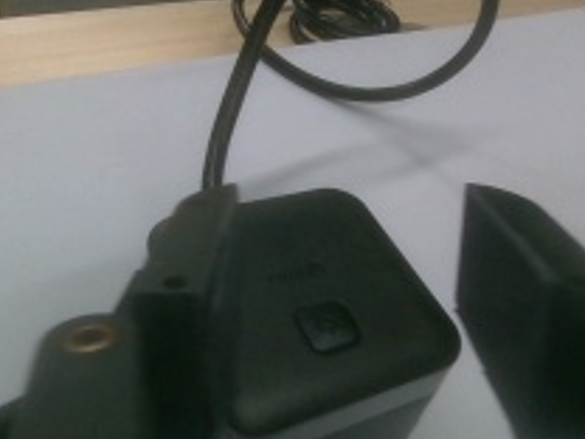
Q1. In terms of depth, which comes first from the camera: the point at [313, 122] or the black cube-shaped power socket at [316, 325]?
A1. The black cube-shaped power socket at [316, 325].

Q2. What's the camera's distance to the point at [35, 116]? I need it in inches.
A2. Approx. 10in.

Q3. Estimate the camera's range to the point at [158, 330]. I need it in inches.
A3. Approx. 3in.

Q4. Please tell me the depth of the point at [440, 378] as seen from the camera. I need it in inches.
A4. Approx. 5in.

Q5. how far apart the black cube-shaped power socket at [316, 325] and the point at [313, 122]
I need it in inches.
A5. Approx. 7in.

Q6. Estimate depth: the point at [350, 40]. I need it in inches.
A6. Approx. 14in.

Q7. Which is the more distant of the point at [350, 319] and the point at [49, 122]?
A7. The point at [49, 122].

